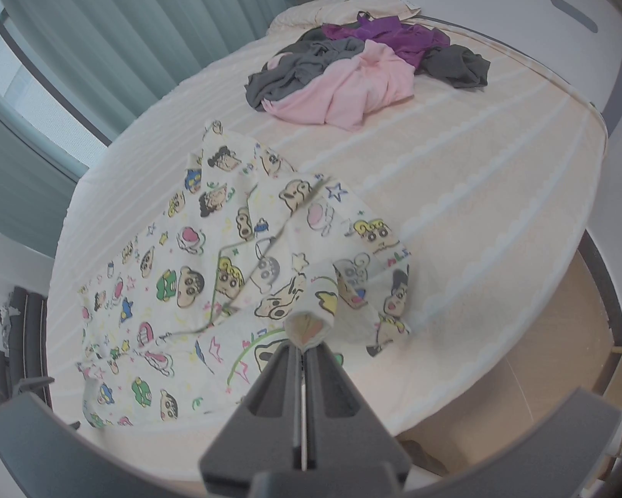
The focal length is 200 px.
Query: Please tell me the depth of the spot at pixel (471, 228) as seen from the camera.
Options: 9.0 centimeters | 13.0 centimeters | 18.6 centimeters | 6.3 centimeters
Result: 18.6 centimeters
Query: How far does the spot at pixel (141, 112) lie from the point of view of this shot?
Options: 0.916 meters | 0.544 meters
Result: 0.916 meters
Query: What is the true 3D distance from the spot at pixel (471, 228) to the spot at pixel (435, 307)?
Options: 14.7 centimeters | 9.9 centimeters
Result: 9.9 centimeters
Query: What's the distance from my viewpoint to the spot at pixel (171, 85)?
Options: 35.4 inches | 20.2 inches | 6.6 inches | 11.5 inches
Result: 35.4 inches
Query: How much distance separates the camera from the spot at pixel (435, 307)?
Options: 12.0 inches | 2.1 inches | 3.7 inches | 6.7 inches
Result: 6.7 inches
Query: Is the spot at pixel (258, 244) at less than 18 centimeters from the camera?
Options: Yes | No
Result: No
